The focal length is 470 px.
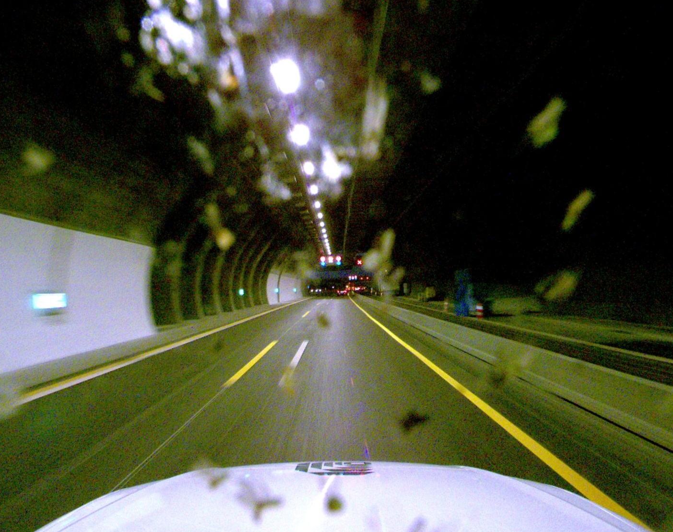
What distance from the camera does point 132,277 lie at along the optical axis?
48.1 ft

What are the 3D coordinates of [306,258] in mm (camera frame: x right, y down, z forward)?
(-4343, -1040, 65032)

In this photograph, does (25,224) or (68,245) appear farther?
(68,245)

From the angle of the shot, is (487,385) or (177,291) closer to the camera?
(487,385)

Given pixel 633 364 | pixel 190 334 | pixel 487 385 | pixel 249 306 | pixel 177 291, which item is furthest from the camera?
pixel 249 306

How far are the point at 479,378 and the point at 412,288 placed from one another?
58.0 m

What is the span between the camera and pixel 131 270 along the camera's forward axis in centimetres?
1463

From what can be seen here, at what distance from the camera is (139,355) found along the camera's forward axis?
10.5 metres

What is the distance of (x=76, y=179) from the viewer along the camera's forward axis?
10.3 metres

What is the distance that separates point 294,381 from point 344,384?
888mm

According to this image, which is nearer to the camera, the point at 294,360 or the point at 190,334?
the point at 294,360

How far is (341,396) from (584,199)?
15.2 meters

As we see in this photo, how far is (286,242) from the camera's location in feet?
143

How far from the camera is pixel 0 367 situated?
8457 millimetres

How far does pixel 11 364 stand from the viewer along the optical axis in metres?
8.72

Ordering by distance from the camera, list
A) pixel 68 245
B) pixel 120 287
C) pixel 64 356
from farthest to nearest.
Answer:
1. pixel 120 287
2. pixel 68 245
3. pixel 64 356

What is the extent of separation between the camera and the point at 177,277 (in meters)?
18.9

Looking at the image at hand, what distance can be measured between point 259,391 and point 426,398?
7.92 ft

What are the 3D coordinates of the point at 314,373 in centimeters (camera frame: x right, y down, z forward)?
(-41, 190, 823)

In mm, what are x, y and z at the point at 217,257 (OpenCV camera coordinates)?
(-6448, -451, 24941)

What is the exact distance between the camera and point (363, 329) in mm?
17082

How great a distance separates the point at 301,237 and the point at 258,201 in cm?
1939

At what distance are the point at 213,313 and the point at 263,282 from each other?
18.8 m
